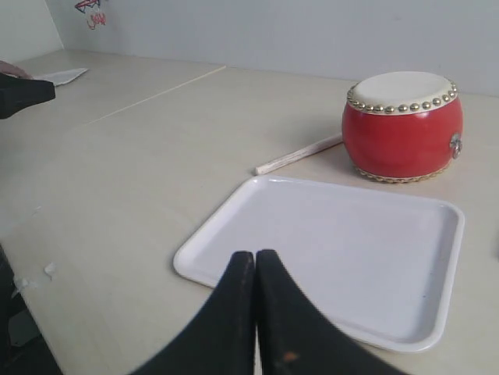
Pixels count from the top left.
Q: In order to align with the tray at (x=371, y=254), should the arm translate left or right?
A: Right.
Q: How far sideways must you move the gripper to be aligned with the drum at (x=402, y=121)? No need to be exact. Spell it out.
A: Right: seventeen centimetres.
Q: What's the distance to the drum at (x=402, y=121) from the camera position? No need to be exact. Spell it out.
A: Forty-three centimetres.
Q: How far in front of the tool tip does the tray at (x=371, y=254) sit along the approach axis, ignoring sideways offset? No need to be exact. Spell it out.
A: Twenty-three centimetres.
